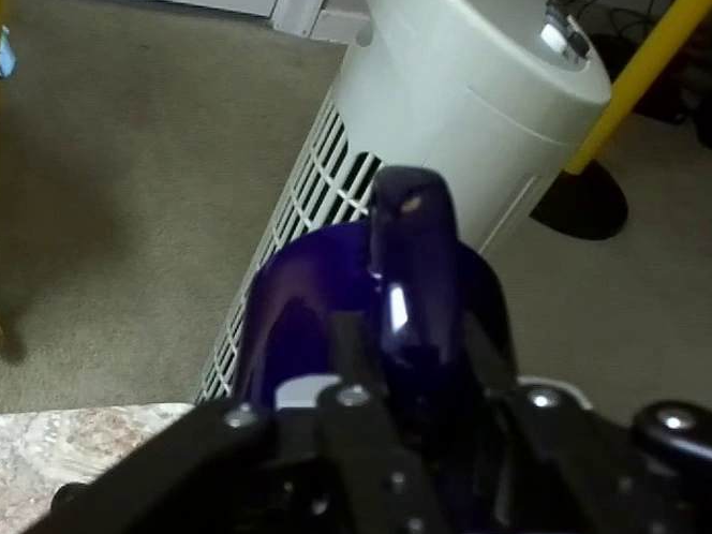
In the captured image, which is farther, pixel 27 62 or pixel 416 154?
pixel 27 62

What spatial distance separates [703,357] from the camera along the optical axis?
1701 mm

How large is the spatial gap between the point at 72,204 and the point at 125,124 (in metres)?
0.268

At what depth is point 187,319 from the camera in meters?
1.202

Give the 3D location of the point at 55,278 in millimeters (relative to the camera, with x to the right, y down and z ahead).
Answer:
(-457, 17, 1151)

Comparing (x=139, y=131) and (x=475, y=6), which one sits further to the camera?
(x=139, y=131)

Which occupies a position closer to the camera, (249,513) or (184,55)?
(249,513)

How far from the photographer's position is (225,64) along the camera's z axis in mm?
1774

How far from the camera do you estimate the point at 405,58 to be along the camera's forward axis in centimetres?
46.9

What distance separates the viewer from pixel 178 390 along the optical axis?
1101mm

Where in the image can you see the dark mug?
(305,311)

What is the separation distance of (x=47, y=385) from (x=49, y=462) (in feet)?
2.362

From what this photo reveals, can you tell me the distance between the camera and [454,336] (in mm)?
156

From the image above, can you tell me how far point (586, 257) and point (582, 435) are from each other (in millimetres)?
1733

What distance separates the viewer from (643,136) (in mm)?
2378

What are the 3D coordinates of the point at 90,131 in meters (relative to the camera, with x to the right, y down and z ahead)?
(-0.496, -0.254, 1.427)

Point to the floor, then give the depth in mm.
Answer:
(100, 181), 1339 mm

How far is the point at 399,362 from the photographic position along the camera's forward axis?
0.156 m

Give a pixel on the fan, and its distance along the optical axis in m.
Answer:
[447, 97], 0.469 m

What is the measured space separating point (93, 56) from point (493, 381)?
64.25 inches
